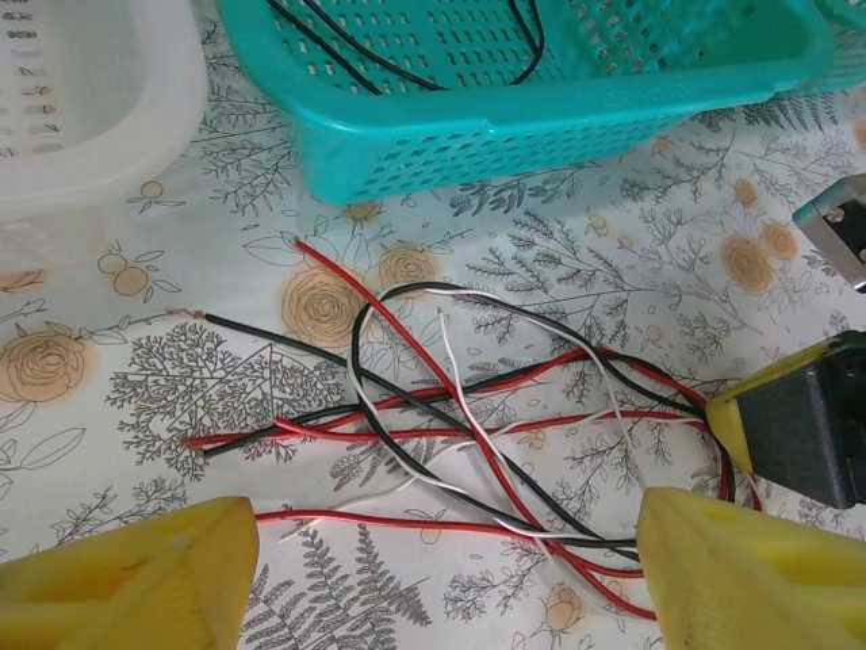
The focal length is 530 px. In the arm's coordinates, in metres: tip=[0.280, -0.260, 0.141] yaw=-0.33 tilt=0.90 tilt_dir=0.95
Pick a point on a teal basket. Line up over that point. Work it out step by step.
Teal basket: pixel (765, 41)
Where the gripper would land: (338, 535)
Gap right in the image ≈ 0.172 m
Gap up in the image ≈ 0.214 m
Image right, in the arm's axes = (cos(yaw), sin(yaw)) = (cos(-0.33), sin(-0.33)) = (0.946, -0.324)
Image up, in the arm's axes = (-sin(yaw), cos(yaw)) = (0.324, 0.946)
Move = gap right · image right + gap up · image up = 0.172 · (0.946, -0.324) + 0.214 · (0.324, 0.946) = (0.232, 0.147) m
Goal = tip + move = (0.280, -0.260) + (0.232, 0.147) = (0.512, -0.113) m
Distance to move = √(0.232² + 0.147²) = 0.275 m
Lined up to begin with (within 0.02 m)? 0.275 ≥ 0.02, so no
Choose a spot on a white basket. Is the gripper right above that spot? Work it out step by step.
White basket: pixel (85, 88)
Where the gripper would land: (338, 535)
Gap right in the image ≈ -0.117 m
Gap up in the image ≈ 0.169 m
Image right, in the arm's axes = (cos(yaw), sin(yaw)) = (cos(-0.33), sin(-0.33)) = (0.946, -0.324)
Image up, in the arm's axes = (-sin(yaw), cos(yaw)) = (0.324, 0.946)
Move = gap right · image right + gap up · image up = -0.117 · (0.946, -0.324) + 0.169 · (0.324, 0.946) = (-0.056, 0.198) m
Goal = tip + move = (0.280, -0.260) + (-0.056, 0.198) = (0.224, -0.062) m
Distance to move = √((-0.056)² + 0.198²) = 0.206 m
Lined up (within 0.02 m)? 0.206 ≥ 0.02, so no
